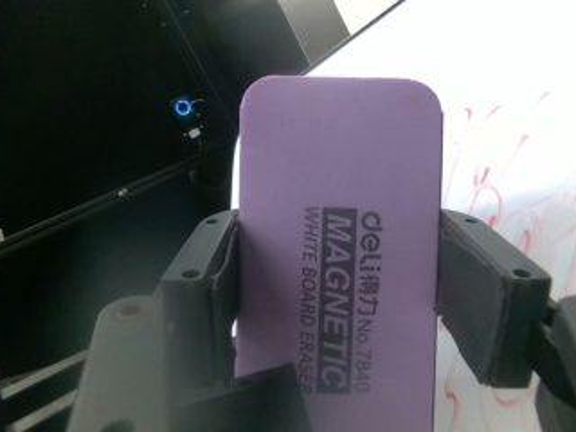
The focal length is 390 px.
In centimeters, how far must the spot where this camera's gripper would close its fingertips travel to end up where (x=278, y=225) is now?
2.8

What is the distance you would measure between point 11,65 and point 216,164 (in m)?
0.68

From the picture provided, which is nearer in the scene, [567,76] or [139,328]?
[139,328]

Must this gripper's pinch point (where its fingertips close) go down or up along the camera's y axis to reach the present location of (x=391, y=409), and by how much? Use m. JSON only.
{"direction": "down", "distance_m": 0.035}

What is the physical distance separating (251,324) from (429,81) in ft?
0.52

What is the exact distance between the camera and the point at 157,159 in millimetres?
1344

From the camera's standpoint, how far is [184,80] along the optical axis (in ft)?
4.58

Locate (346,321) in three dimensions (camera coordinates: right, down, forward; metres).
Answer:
(0.013, 0.024, 0.087)

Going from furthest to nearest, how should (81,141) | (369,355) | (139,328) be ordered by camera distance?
1. (81,141)
2. (369,355)
3. (139,328)

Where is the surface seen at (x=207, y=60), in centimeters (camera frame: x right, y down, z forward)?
(-28.4, -55.5, 139.9)

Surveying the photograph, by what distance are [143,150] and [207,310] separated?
1348 mm

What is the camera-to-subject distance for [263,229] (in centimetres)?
9.0

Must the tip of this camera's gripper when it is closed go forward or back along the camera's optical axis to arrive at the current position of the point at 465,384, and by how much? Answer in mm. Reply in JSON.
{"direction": "forward", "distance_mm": 33}

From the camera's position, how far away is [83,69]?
1.20 m

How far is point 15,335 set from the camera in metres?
1.10

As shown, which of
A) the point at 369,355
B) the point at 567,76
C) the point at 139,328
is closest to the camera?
the point at 139,328

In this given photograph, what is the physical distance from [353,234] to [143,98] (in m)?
1.37

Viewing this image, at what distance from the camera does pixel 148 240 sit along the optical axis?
134.4cm

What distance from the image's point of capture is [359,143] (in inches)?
3.54

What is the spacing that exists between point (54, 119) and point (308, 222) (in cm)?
129.6

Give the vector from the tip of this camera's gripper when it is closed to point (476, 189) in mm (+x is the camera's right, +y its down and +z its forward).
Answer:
(66, -19, 48)

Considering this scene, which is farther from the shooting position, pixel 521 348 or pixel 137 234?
pixel 137 234

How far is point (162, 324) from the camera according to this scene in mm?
63

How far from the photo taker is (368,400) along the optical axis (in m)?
0.09

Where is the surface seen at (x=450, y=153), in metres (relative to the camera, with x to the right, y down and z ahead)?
(0.073, -0.028, 0.173)

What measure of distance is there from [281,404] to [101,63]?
137.5 centimetres
